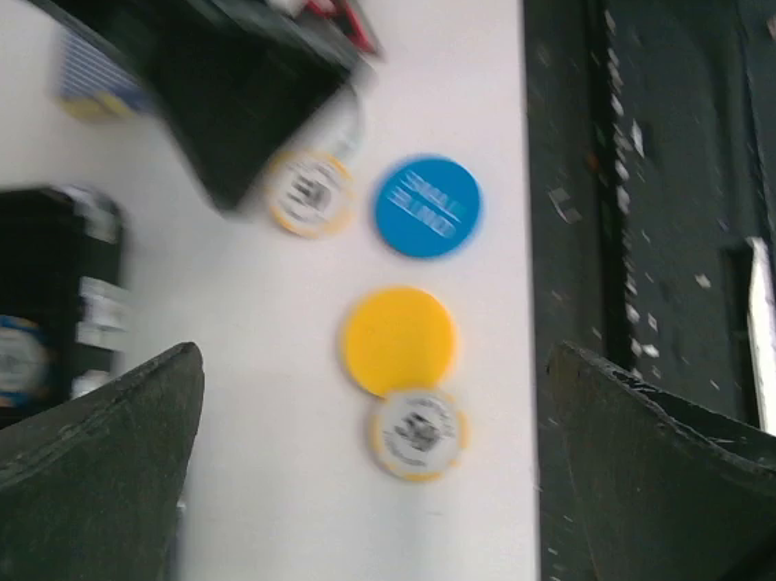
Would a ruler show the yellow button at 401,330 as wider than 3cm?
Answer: yes
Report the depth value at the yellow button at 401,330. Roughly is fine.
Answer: 26cm
